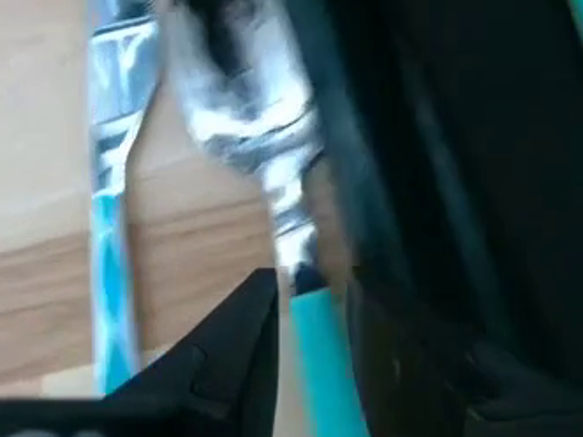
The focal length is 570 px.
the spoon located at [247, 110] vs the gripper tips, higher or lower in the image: higher
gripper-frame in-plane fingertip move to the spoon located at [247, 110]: left: 15 millimeters, up: 26 millimeters
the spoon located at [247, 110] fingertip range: 53 millimeters
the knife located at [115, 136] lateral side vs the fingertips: left
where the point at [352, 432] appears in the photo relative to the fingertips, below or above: below
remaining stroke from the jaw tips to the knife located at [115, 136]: 47 millimeters
